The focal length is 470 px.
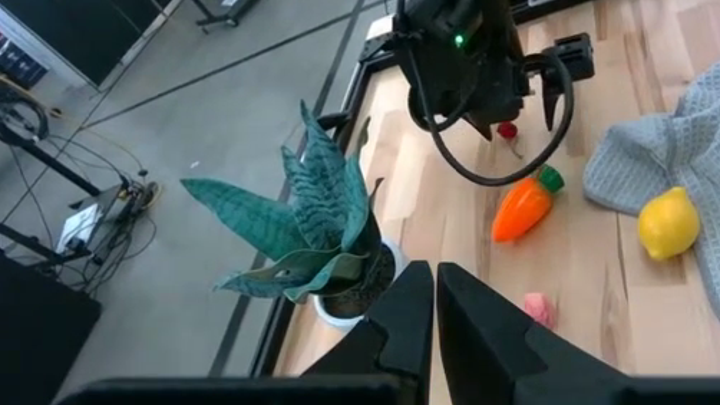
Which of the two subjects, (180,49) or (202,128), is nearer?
(202,128)

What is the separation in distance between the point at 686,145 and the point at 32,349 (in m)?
2.62

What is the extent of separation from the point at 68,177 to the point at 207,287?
1483mm

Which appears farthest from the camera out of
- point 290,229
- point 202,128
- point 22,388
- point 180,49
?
point 180,49

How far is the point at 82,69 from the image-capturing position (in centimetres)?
460.2

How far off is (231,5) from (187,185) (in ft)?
13.41

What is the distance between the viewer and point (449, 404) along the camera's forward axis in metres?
0.40

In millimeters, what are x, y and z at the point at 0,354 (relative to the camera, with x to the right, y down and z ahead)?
(-1540, 651, 2092)

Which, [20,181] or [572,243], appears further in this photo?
[20,181]

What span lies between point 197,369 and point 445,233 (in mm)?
1610

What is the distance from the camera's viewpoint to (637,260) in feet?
1.25

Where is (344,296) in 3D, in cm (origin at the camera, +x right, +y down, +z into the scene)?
(-1.3, 8.6, 42.8)

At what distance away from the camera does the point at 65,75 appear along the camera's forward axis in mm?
4725

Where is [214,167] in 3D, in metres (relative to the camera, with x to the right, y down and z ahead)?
(-0.830, -0.201, 2.723)

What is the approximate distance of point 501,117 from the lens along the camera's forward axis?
42.3cm

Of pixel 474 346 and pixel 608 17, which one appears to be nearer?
pixel 474 346

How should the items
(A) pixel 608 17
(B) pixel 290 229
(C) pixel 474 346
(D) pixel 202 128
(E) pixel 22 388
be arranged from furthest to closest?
1. (D) pixel 202 128
2. (E) pixel 22 388
3. (A) pixel 608 17
4. (B) pixel 290 229
5. (C) pixel 474 346

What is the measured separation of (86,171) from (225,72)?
123.5 cm

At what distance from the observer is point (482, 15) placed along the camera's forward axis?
15.21 inches

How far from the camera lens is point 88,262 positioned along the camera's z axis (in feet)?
8.91

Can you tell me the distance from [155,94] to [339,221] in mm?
4164

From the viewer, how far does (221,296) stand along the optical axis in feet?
6.59

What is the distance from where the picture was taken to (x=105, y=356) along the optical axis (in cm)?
219.2
